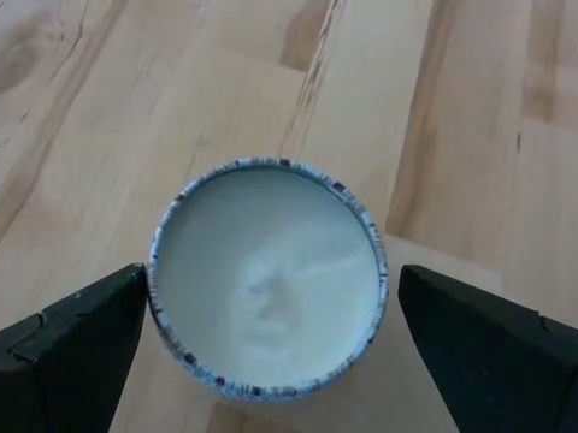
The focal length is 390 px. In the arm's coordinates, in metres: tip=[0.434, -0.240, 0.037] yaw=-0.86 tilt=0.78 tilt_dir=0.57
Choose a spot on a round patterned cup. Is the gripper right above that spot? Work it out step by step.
Round patterned cup: at (264, 277)
Spot straight below the gripper: (273, 288)
Error right in the image ≈ -0.004 m
Error up in the image ≈ 0.002 m
Image right, in the arm's axes = (cos(yaw), sin(yaw)) = (cos(-0.86), sin(-0.86)) = (0.652, -0.758)
Image up, in the arm's axes = (-sin(yaw), cos(yaw)) = (0.758, 0.652)
Move = error right * image right + error up * image up = -0.004 * (0.652, -0.758) + 0.002 * (0.758, 0.652) = (-0.001, 0.004) m
Goal = tip + move = (0.434, -0.240) + (-0.001, 0.004) = (0.433, -0.236) m
Length of the move = sqrt((-0.001)^2 + 0.004^2) = 0.004 m
Lined up (within 0.02 m)? 0.004 < 0.02, so yes
